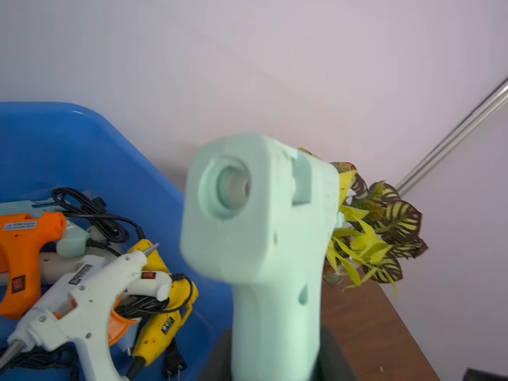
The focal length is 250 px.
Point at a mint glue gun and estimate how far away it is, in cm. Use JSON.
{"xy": [261, 204], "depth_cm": 5.3}
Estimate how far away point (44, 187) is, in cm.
36.0
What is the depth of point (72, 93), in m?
0.34
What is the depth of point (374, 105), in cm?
54.9
